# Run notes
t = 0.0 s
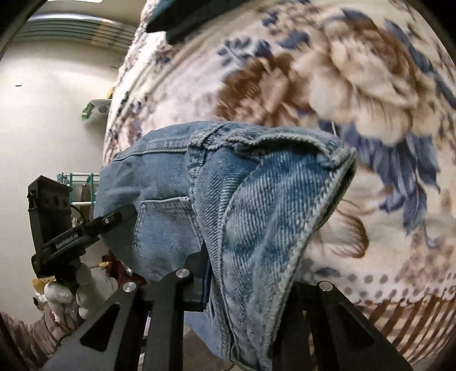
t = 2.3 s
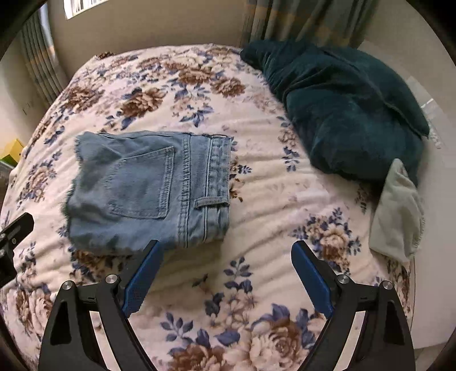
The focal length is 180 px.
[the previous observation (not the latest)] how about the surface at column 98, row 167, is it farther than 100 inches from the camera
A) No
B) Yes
A

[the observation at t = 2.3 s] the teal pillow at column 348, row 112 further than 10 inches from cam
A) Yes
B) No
A

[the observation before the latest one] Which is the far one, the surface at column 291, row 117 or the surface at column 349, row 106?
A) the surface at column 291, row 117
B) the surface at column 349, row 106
A

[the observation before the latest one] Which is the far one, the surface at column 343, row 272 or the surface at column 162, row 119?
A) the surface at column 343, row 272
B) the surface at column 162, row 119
B

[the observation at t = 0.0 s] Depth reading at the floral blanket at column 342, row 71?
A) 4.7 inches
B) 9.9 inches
A

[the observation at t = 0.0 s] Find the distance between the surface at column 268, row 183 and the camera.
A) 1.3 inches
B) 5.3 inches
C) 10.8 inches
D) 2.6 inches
D

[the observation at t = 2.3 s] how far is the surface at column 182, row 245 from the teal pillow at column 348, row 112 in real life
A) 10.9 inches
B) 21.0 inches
B

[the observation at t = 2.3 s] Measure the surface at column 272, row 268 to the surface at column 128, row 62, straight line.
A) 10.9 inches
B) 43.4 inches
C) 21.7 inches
B

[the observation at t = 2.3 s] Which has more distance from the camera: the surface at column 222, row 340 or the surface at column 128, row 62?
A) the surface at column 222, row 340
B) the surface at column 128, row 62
B

